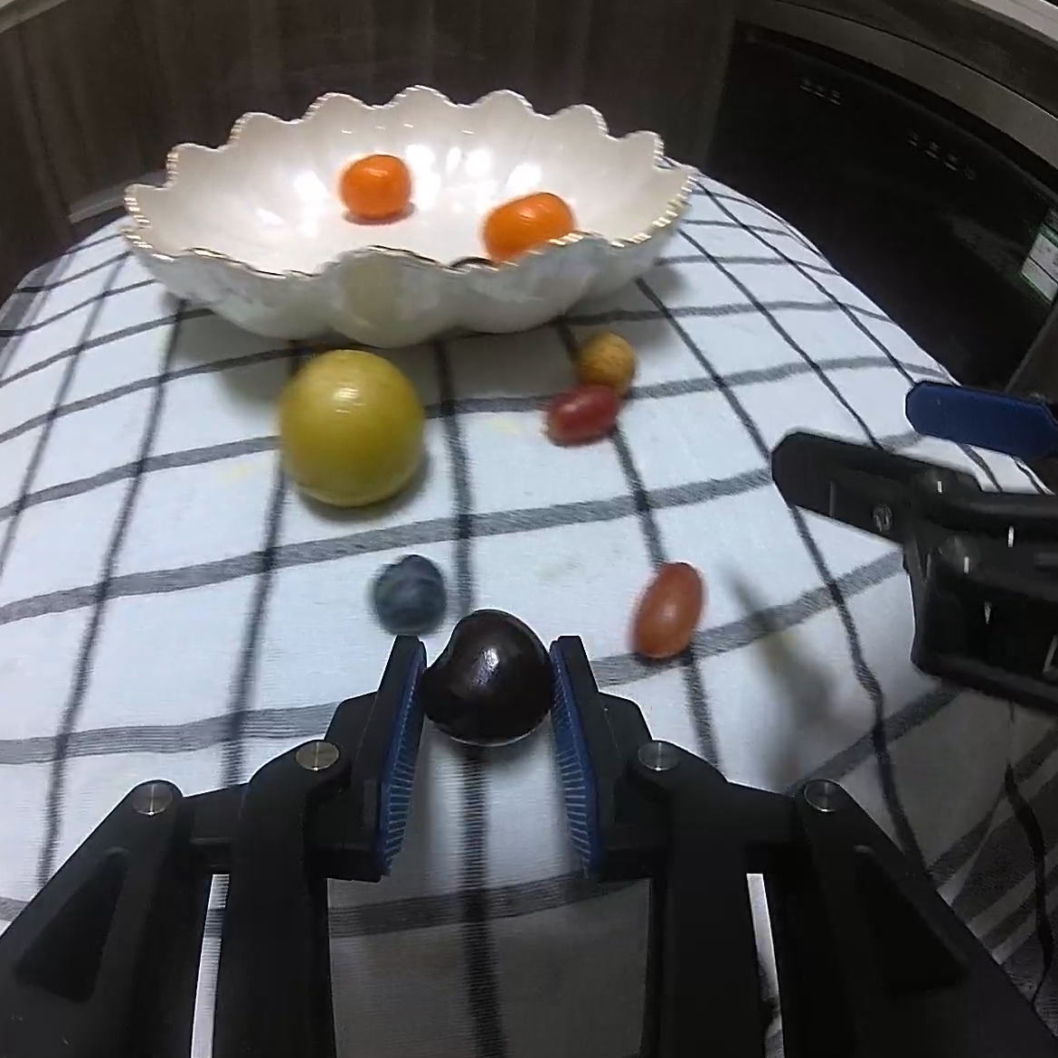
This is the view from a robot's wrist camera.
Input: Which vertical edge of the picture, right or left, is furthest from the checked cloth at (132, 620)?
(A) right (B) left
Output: (A) right
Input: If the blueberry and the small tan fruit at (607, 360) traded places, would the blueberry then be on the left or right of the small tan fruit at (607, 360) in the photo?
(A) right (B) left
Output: (A) right
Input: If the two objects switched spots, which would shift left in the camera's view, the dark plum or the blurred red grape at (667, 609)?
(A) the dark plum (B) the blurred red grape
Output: (B) the blurred red grape
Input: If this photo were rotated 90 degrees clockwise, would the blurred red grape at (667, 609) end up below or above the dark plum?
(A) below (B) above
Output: (A) below
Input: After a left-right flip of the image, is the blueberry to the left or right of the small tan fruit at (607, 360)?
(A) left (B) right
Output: (B) right
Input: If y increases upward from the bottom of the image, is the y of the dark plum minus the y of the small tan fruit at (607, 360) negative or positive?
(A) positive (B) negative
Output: (B) negative
